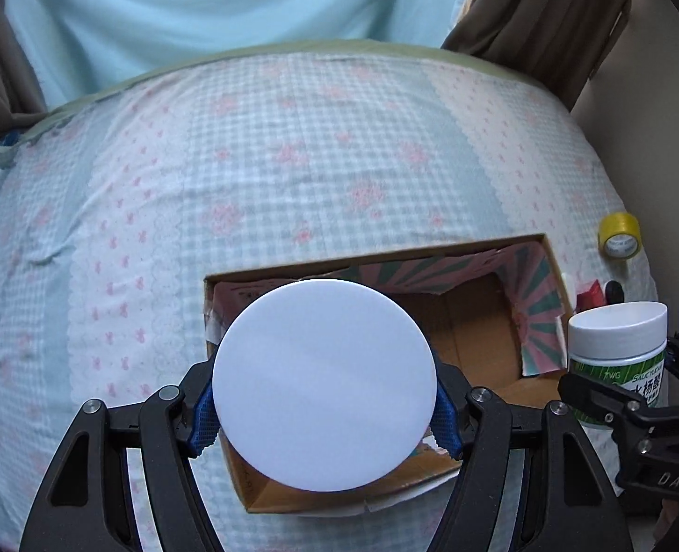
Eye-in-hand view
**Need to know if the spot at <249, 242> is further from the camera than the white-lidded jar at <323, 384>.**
Yes.

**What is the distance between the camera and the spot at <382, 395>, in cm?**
7.3 centimetres.

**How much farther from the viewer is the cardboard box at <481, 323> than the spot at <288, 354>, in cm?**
22.0 centimetres.

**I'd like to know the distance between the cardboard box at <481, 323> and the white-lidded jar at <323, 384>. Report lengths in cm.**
27.8 centimetres.

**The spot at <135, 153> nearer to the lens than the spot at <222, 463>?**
No.

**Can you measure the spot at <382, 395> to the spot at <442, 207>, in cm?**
31.1 centimetres.

